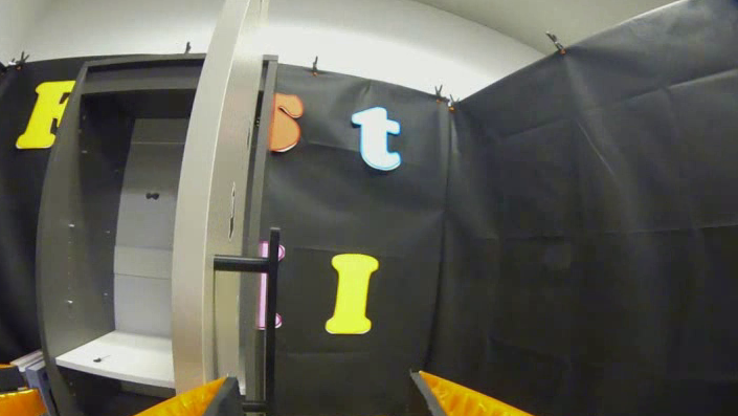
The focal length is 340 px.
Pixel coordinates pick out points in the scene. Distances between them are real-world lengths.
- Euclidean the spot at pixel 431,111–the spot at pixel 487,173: 15.6 inches
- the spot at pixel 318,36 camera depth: 57.5 inches
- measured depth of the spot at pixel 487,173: 44.5 inches
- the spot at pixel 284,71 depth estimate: 42.9 inches
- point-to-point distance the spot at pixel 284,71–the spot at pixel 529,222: 39.1 inches
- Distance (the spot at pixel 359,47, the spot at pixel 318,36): 8.4 inches
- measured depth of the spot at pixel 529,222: 36.7 inches
